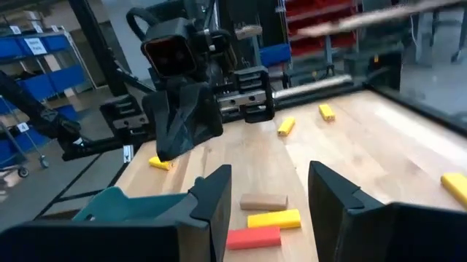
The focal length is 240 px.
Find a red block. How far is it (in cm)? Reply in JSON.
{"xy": [261, 236], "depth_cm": 31.9}
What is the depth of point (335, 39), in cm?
367.7
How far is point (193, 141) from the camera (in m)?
0.210
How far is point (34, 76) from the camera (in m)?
3.259
